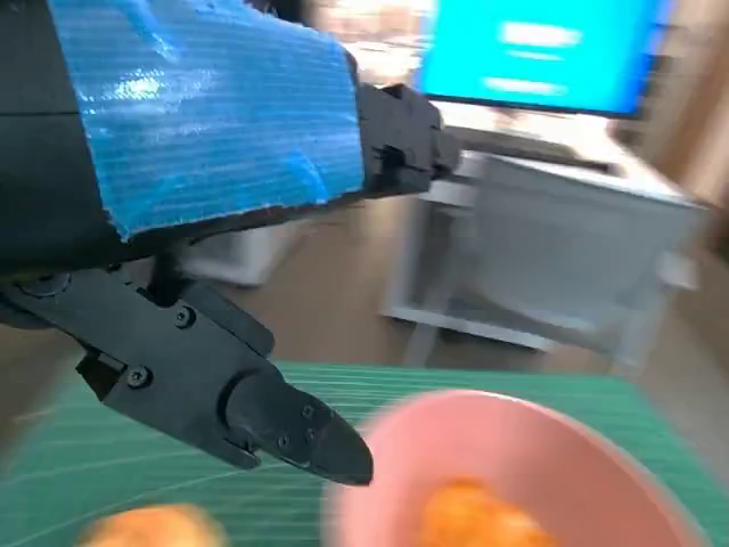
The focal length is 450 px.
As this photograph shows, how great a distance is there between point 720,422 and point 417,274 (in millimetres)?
1175

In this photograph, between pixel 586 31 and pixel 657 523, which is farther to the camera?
pixel 586 31

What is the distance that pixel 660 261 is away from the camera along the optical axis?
35.49 inches

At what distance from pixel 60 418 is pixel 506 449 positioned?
359 millimetres

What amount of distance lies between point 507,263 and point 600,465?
0.757 meters

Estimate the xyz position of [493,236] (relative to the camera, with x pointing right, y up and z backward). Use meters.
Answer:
(0.294, 0.090, -1.003)

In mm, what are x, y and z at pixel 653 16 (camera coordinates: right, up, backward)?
(582, 521, -888)

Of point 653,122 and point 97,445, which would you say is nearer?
point 97,445

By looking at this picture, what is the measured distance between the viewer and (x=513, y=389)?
484 mm

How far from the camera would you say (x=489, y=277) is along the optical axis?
1060mm

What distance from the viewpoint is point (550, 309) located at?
1037 millimetres

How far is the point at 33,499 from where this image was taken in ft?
1.006

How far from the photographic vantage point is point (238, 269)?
1.743m

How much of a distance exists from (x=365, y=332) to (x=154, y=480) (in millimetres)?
1306

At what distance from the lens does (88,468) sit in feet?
1.088

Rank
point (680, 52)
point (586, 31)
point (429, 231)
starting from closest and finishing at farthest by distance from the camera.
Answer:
point (586, 31), point (429, 231), point (680, 52)

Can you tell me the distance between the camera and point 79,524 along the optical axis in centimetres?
29.6

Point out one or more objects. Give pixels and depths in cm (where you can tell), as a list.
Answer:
- bread [467, 517]
- bowl [592, 456]: 30.5 cm
